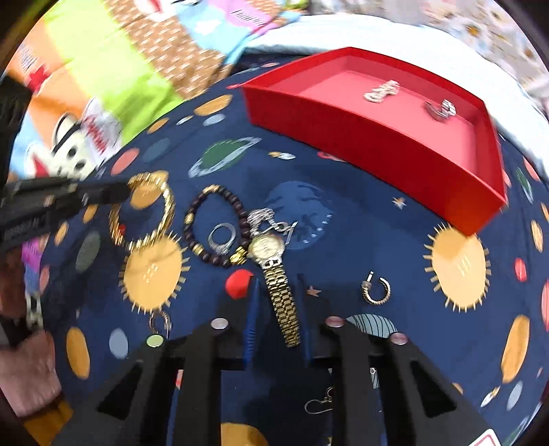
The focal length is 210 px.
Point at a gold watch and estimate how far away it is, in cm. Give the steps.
Position in the image: (271, 250)
Edges: (263, 233), (279, 326)
Size in the image = sqrt((279 - 263)**2 + (326 - 233)**2) = 94 px
True size ~ 5.9 cm
Distance = focal length * true size / size in the image = 210 * 5.9 / 94 = 13.2 cm
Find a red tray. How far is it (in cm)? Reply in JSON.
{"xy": [388, 161], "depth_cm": 13.2}
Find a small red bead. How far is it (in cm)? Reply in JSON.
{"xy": [238, 283], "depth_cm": 13.3}
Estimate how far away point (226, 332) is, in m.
0.074
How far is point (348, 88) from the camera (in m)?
0.235
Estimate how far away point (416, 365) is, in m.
0.051
